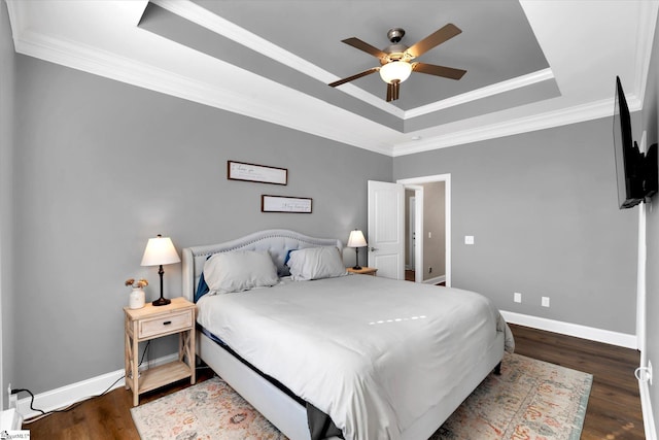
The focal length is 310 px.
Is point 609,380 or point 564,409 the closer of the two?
point 564,409

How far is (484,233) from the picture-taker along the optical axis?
4.28 metres

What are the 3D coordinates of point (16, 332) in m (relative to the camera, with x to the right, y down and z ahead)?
(-2.13, 0.76, 2.09)

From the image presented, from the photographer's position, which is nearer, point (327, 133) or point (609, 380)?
point (609, 380)

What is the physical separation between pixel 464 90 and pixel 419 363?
3240mm

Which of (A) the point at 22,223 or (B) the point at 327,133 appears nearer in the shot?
(A) the point at 22,223

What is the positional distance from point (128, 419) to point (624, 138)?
3432mm

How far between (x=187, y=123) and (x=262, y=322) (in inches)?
80.6

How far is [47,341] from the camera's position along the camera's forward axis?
2.21 meters

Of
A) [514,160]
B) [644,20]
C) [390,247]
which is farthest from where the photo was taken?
[390,247]

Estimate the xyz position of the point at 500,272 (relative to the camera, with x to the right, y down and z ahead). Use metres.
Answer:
(2.29, 0.70, 4.11)

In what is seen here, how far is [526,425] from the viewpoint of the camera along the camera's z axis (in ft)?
6.60

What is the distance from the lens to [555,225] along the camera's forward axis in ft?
12.1

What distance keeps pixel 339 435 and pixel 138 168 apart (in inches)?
98.5

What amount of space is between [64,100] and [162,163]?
766 mm

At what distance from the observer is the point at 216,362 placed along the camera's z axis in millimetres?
2363

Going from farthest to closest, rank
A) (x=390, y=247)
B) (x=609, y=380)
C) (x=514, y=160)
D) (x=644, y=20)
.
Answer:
1. (x=390, y=247)
2. (x=514, y=160)
3. (x=609, y=380)
4. (x=644, y=20)

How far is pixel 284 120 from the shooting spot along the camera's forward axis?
12.1 feet

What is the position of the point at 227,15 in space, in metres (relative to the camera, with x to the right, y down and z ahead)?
(-0.79, -1.58, 2.38)

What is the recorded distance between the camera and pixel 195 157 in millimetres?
2957

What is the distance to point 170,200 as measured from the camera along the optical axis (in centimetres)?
279

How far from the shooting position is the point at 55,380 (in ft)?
7.32

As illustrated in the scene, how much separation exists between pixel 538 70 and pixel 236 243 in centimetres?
360
